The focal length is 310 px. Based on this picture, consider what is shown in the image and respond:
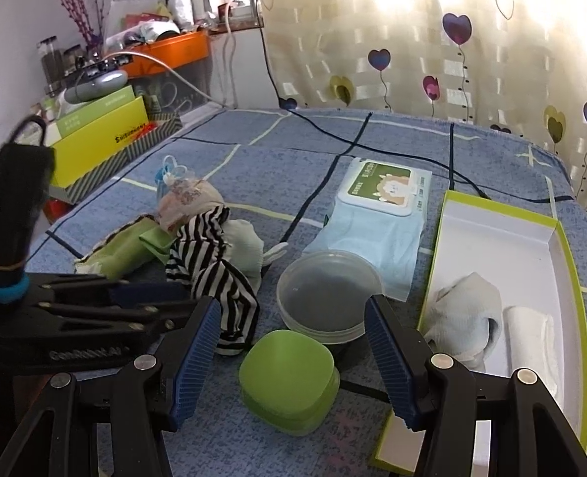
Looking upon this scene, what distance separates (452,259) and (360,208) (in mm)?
120

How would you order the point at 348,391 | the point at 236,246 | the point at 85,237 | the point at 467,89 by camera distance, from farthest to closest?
1. the point at 467,89
2. the point at 85,237
3. the point at 236,246
4. the point at 348,391

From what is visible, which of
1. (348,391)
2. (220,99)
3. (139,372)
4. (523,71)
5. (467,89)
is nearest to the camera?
(139,372)

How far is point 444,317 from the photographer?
18.6cm

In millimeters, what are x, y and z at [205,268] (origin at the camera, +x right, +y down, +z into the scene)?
(-68, 24, 231)

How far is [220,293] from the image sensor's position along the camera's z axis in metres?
0.223

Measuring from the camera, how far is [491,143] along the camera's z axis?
0.442m

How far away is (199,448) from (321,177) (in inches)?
13.74

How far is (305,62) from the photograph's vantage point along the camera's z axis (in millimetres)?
559

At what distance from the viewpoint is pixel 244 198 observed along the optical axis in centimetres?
38.8

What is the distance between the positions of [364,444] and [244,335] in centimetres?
12.1

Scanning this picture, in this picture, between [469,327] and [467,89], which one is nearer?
[469,327]

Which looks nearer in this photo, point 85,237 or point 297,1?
point 85,237

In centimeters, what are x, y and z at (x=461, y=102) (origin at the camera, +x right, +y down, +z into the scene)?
(34.5, -27.3, 50.9)

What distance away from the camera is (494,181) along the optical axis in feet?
1.237

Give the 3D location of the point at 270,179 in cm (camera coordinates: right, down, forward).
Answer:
(-3.2, -8.2, 41.7)

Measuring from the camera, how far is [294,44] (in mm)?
530

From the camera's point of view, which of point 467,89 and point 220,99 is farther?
point 220,99

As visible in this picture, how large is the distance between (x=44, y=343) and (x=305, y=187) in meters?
0.345

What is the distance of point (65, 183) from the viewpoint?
468mm

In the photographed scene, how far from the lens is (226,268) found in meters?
0.230

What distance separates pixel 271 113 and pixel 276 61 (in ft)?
0.409

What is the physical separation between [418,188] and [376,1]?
16.79 inches
